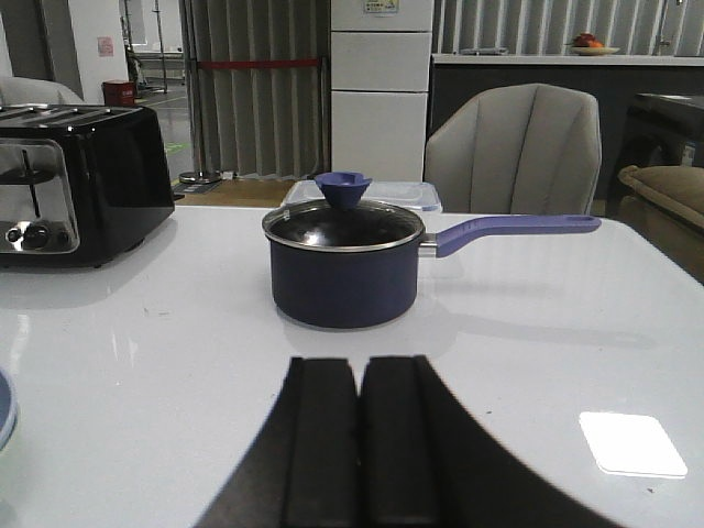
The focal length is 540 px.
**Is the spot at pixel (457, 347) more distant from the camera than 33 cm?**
yes

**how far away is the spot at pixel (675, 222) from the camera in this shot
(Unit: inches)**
Around 59.6 in.

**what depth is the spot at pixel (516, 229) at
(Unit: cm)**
Maybe 56.2 cm.

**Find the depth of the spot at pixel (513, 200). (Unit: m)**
Depth: 1.630 m.

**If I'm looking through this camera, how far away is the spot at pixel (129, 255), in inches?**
Around 28.6 in.

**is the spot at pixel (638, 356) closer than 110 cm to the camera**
yes

